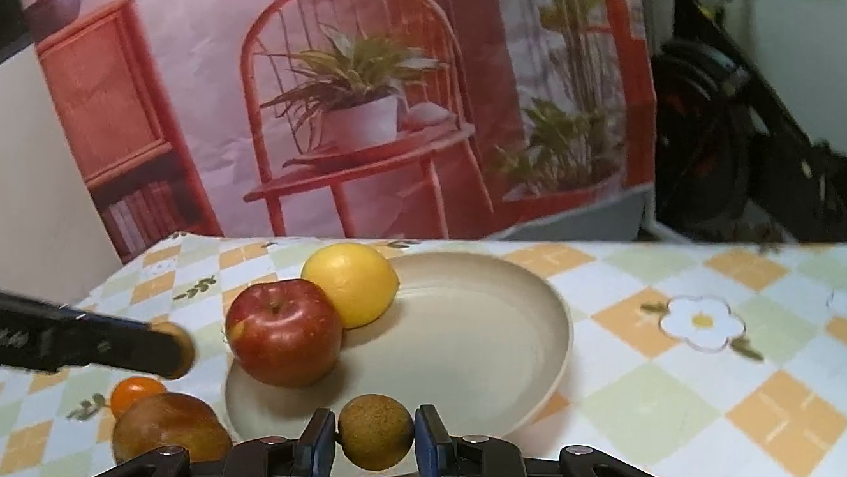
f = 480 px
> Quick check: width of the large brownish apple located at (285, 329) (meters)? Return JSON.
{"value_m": 0.064}
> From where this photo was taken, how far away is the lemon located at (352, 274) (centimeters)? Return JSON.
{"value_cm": 29.1}
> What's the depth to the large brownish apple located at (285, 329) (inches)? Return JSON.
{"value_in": 9.8}
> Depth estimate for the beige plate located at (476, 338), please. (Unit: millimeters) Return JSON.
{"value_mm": 278}
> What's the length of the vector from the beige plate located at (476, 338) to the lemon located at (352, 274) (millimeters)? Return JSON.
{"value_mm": 84}
